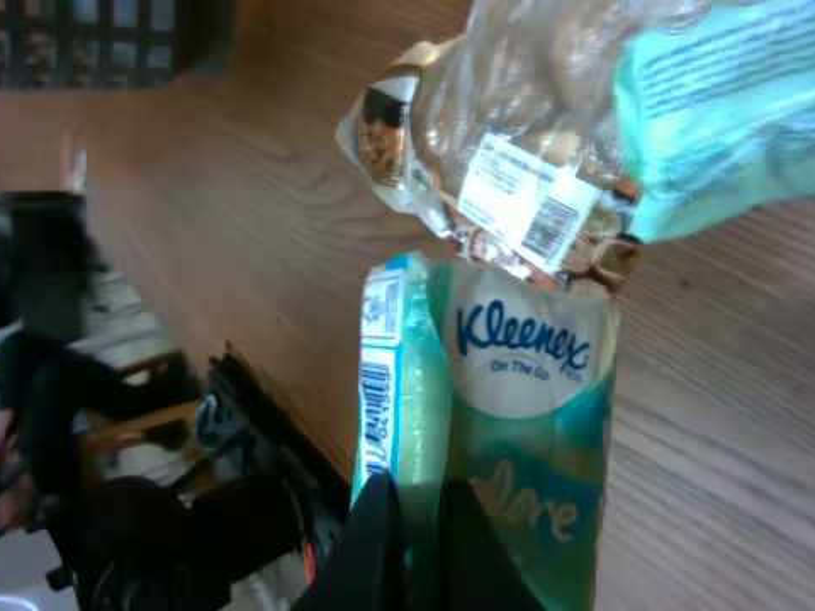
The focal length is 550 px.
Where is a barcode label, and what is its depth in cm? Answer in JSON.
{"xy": [377, 357], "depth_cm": 9.3}
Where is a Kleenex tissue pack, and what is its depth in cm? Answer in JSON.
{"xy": [486, 348], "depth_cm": 9.7}
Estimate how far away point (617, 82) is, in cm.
17.7
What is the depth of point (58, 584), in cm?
28.1
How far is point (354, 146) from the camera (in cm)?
23.7
